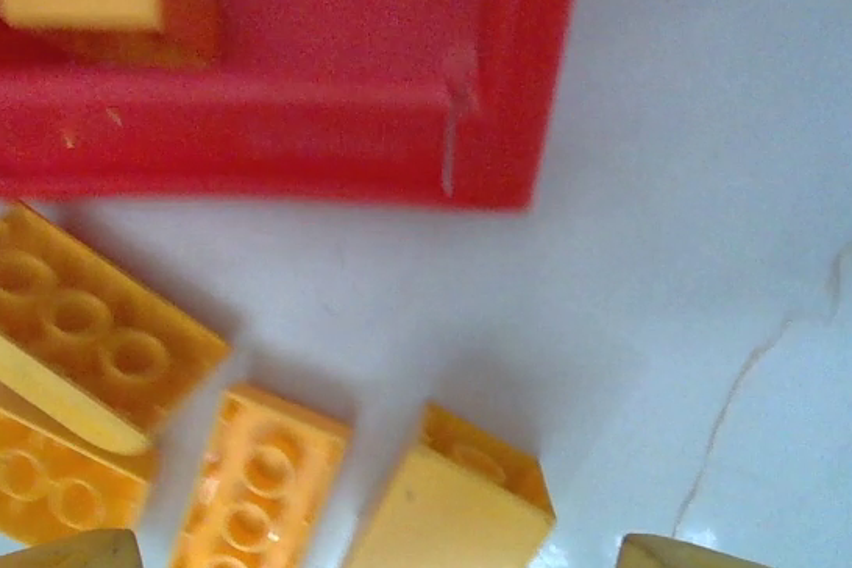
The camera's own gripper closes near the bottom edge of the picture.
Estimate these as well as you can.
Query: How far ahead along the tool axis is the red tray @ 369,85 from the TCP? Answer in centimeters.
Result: 3.7 cm
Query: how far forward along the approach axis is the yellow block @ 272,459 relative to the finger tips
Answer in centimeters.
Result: 5.2 cm
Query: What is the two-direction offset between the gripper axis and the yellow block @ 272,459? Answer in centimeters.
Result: left 2.6 cm, then down 2.1 cm
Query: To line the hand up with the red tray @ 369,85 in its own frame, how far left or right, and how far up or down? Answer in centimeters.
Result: left 0.2 cm, then up 6.5 cm
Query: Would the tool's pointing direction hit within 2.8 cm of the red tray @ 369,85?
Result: no
